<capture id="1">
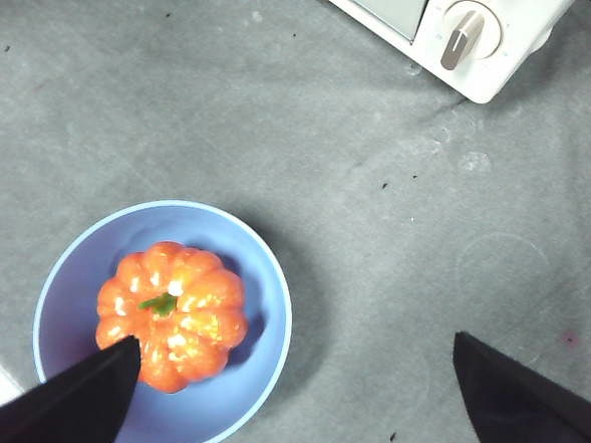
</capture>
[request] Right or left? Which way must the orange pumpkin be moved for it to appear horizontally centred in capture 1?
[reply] right
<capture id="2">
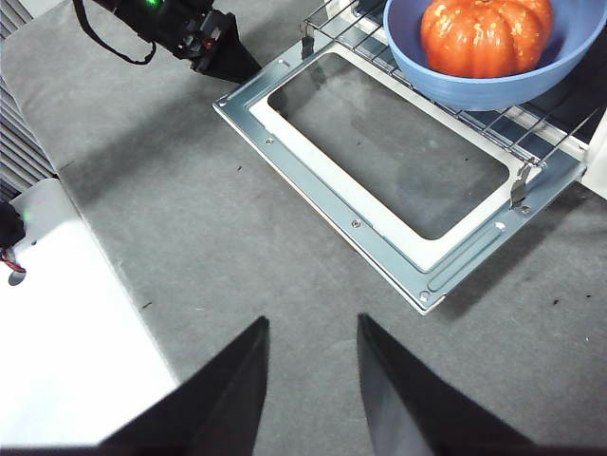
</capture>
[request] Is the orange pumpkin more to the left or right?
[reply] right
